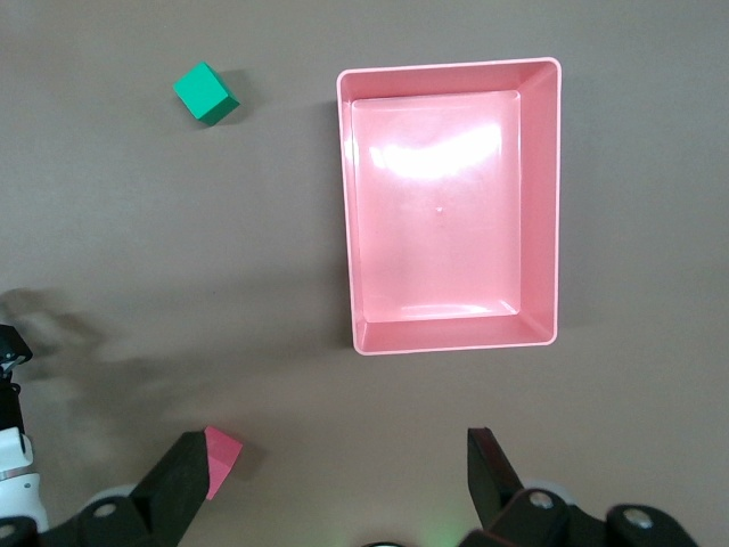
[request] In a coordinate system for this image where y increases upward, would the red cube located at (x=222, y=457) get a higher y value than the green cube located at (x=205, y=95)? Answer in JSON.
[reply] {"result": "no"}
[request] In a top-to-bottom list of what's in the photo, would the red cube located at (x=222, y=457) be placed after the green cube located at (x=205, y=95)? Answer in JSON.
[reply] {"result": "yes"}
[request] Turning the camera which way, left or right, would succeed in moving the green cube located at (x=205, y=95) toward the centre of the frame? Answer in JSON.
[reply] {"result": "left"}
